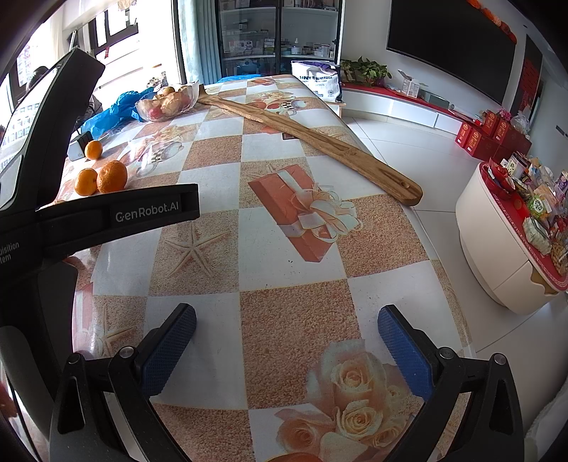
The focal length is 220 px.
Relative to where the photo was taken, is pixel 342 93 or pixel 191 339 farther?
pixel 342 93

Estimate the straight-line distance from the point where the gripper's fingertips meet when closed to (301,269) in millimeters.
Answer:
22

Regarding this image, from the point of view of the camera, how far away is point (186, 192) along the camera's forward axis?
0.098m

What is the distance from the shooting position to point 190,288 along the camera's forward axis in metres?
0.120

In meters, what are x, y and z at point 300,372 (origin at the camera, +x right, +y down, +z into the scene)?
(0.007, 0.063, 0.094)

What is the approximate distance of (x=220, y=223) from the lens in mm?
150

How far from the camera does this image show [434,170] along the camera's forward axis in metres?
1.180

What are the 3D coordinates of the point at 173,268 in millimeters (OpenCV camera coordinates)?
(-73, 17, 128)

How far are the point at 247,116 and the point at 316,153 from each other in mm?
126

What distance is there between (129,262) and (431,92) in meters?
2.559

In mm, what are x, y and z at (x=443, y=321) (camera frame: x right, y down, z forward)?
(94, 47, 100)

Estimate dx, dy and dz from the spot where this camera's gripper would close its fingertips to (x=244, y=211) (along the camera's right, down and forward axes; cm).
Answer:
(-3.1, -6.0, 2.8)

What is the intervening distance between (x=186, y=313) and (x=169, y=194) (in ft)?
0.190

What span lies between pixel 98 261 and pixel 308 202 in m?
0.177

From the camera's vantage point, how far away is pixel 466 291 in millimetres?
665

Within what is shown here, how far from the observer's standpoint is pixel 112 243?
13.8cm

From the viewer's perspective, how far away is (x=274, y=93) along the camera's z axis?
13.17 inches

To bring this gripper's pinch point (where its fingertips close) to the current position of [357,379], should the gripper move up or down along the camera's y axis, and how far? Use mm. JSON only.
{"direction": "down", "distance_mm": 31}

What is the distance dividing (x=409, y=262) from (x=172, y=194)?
143 millimetres

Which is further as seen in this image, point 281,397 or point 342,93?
point 342,93

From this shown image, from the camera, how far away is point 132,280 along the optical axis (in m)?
0.121

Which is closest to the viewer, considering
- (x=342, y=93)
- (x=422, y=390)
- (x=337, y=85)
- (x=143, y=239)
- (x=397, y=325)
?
(x=422, y=390)

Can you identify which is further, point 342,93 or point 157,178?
point 342,93

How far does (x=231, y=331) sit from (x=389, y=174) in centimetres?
16.9

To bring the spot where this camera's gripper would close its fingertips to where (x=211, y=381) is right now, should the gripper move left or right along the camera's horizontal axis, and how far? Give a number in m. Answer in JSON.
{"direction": "left", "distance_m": 0.038}

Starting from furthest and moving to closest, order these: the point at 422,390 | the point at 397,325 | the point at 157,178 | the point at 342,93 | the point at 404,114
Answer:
the point at 404,114
the point at 342,93
the point at 157,178
the point at 397,325
the point at 422,390

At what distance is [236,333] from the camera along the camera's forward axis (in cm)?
10.6
